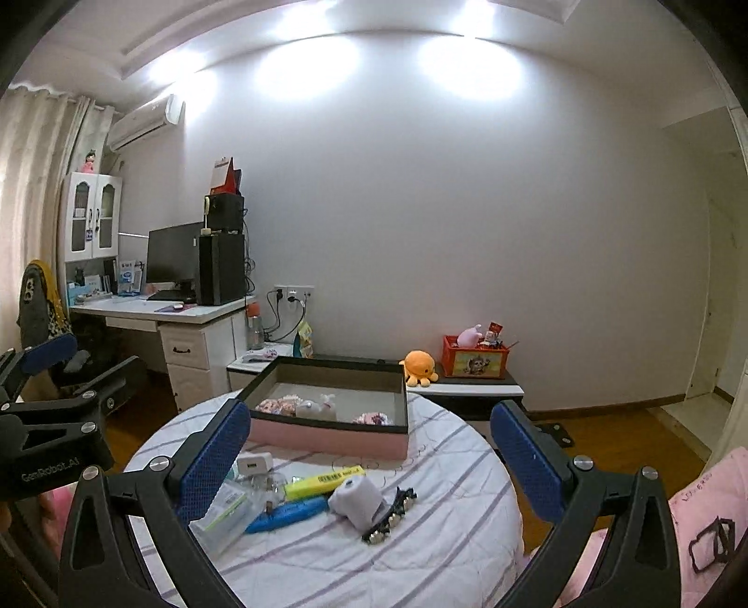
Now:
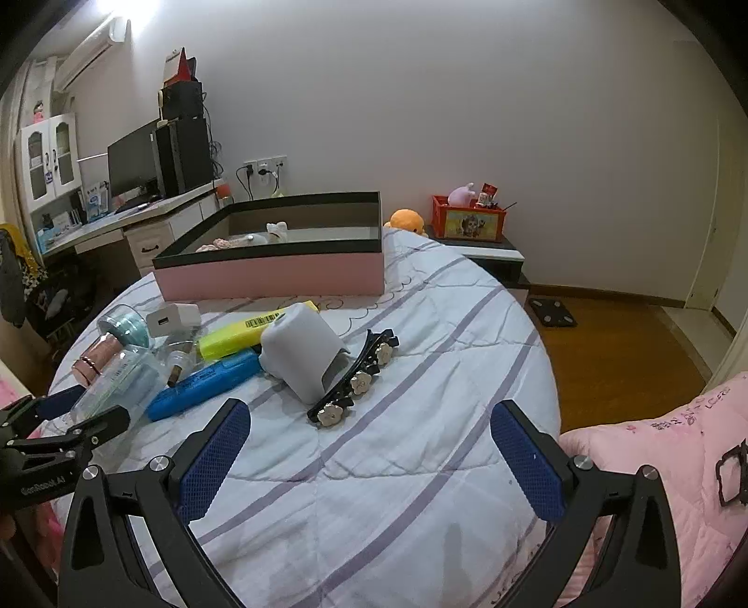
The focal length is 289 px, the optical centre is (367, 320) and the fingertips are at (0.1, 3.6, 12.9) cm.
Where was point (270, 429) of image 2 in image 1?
[337, 544]
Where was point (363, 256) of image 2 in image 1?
[395, 436]
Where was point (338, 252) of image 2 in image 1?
[378, 432]
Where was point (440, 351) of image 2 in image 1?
[442, 500]
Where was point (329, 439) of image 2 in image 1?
[375, 550]
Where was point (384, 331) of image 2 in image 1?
[408, 489]
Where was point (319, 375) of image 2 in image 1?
[370, 516]
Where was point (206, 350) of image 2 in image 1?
[291, 493]
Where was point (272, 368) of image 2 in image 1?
[339, 510]
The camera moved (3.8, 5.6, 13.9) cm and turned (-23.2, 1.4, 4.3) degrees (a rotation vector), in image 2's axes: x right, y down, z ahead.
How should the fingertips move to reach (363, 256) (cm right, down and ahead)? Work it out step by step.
In image 1: (395, 436)
Lens distortion: too large to triangulate
Depth by eye ≈ 26.7 cm
Right of the camera = (x − centre x) × depth ÷ focal length = (363 − 367) × 26.7 ÷ 289 = -0.4 cm
Down from the camera = (y − centre y) × depth ÷ focal length = (256 − 320) × 26.7 ÷ 289 = -5.9 cm
From the fingertips = (right, down, depth) − fingertips = (-0.4, -5.9, 26.7) − (0.1, 3.6, 12.9) = (-0.5, -9.5, 13.8) cm
Would the fingertips close on that exact spot? no
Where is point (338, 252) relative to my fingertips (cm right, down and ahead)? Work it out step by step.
In image 1: (378, 432)
Lens distortion: too large to triangulate
Depth by eye ≈ 26.5 cm
Right of the camera ≈ -2.7 cm
Down from the camera ≈ -6.4 cm
From the fingertips = (right, down, depth) − fingertips = (-2.7, -6.4, 26.5) − (0.1, 3.6, 12.9) = (-2.8, -10.0, 13.6) cm
Would the fingertips close on that exact spot? no
